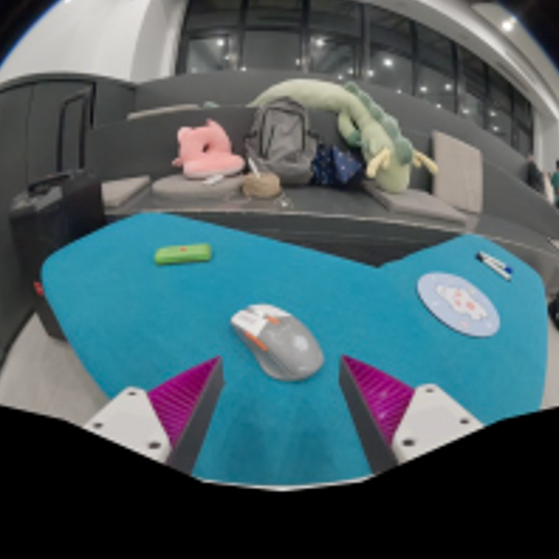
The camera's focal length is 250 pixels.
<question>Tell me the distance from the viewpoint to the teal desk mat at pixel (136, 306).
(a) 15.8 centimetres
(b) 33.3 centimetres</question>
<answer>b</answer>
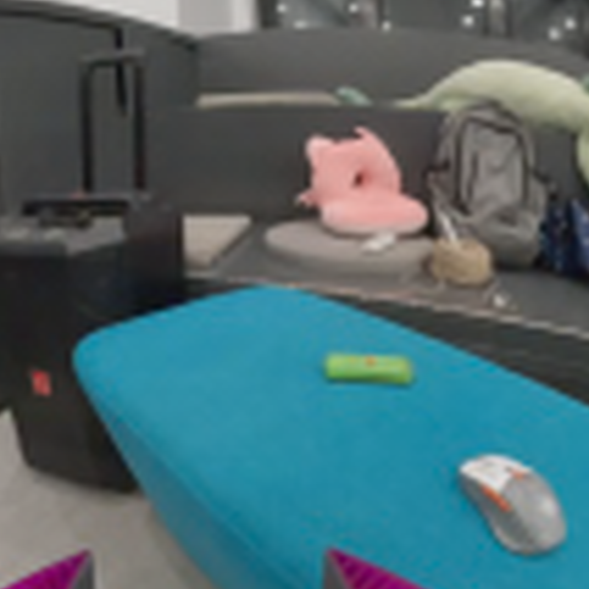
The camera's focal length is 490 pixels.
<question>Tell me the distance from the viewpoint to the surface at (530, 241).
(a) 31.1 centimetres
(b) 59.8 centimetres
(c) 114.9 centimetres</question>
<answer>c</answer>
